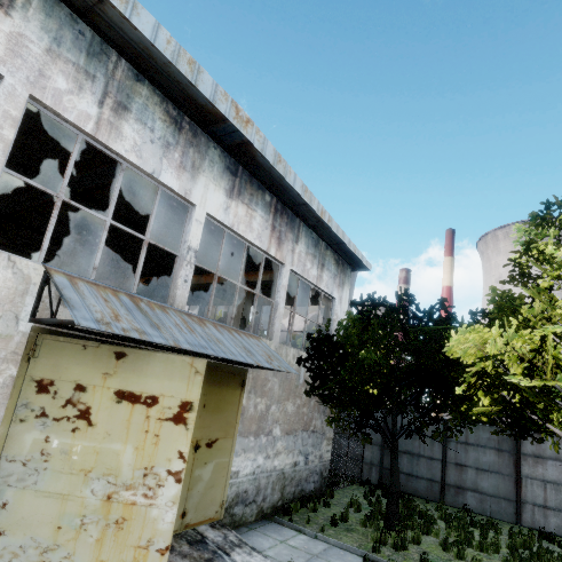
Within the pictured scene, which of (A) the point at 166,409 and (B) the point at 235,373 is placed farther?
(B) the point at 235,373

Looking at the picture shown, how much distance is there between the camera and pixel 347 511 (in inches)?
460

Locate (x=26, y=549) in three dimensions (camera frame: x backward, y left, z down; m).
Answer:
(-5.22, 3.72, 3.95)

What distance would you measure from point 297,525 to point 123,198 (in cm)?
1287

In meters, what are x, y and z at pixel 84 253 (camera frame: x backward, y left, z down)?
(-22.31, 11.74, -1.57)

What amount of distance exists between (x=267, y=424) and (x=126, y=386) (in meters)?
6.35

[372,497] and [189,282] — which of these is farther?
[372,497]

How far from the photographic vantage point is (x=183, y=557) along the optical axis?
7.42 metres

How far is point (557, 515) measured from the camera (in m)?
13.6

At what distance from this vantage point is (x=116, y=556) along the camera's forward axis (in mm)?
5224

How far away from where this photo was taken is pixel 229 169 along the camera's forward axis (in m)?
10.2

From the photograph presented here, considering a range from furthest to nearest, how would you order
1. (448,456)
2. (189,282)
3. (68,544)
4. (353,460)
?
1. (353,460)
2. (448,456)
3. (189,282)
4. (68,544)

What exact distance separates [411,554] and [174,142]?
12552 mm

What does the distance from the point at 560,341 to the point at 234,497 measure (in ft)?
31.2

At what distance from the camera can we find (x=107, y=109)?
7381 mm

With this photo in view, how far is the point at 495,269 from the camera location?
257 feet

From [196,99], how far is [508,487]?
1820 centimetres

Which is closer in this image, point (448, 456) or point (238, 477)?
point (238, 477)

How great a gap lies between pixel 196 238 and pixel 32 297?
3.85m

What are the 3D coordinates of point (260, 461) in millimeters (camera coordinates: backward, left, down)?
(-10875, 628, 5545)

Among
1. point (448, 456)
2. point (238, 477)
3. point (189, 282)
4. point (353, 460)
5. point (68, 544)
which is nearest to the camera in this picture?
point (68, 544)

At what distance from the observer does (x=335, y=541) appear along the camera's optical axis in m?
9.64

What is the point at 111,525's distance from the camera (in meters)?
5.33
